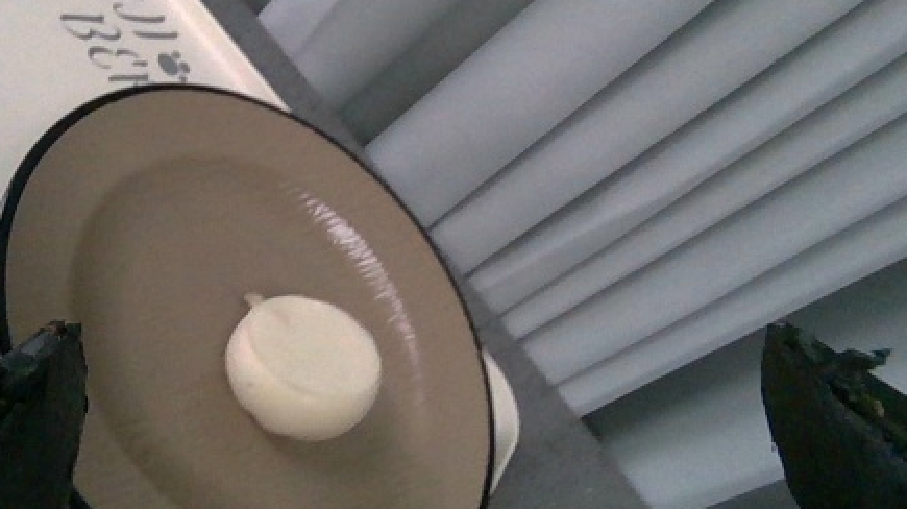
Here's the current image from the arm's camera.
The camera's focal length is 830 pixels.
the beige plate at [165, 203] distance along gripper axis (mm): 207
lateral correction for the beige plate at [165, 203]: left
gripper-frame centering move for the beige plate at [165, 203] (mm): left: 79, down: 113
